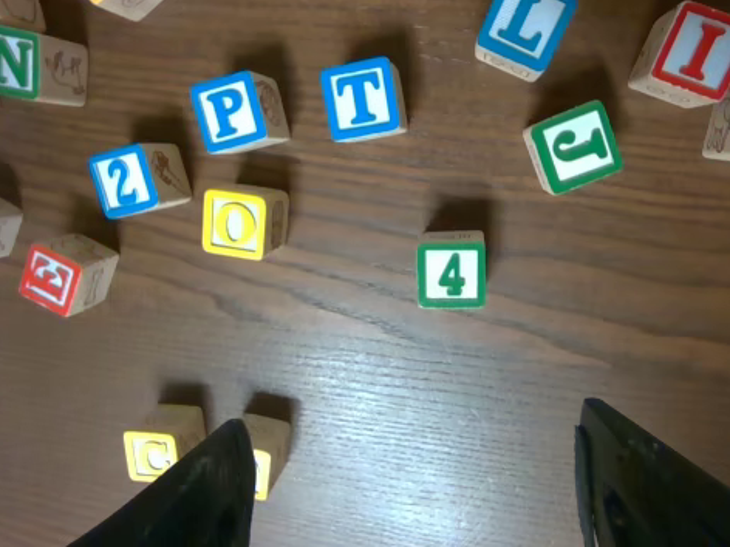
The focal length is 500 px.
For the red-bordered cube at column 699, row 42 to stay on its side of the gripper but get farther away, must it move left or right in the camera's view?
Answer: right
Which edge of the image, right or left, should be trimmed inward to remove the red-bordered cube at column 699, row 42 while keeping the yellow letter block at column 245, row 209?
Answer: right
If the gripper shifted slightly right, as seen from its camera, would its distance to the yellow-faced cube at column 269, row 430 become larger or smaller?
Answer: larger
